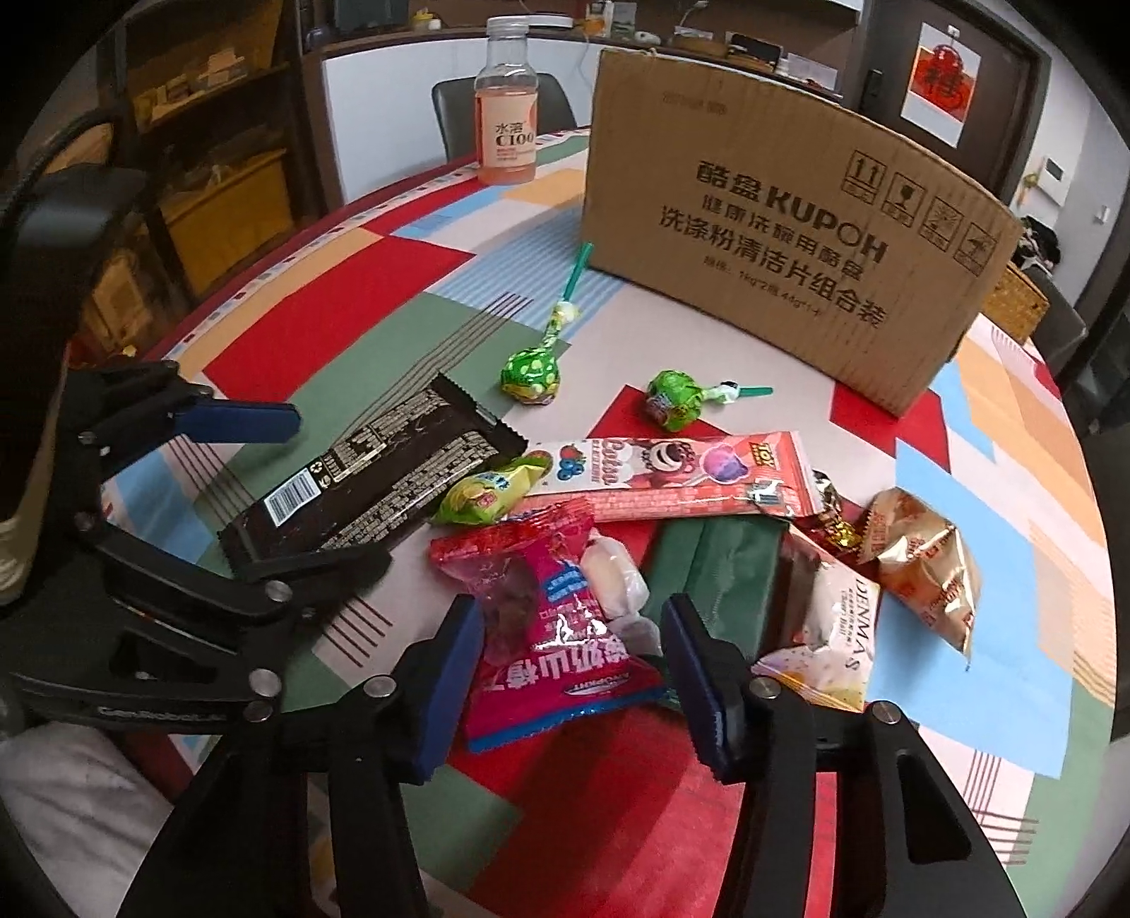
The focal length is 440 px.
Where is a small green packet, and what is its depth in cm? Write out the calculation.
Position in the image: (487, 491)
Edges: (436, 517), (543, 476)
Size in the image = √((543 − 436)² + (517 − 476)²) = 115 px
Real size ≈ 4.1 cm
Distance = focal length × real size / size in the image = 440 × 4.1 / 115 = 15.7 cm
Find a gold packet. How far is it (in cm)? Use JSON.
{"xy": [925, 565], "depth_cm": 12.4}
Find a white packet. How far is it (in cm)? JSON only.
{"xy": [830, 629], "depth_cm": 11.3}
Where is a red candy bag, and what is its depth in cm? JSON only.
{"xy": [547, 629], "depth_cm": 11.5}
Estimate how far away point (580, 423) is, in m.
0.190
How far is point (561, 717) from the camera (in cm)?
10.5
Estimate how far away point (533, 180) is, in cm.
37.1
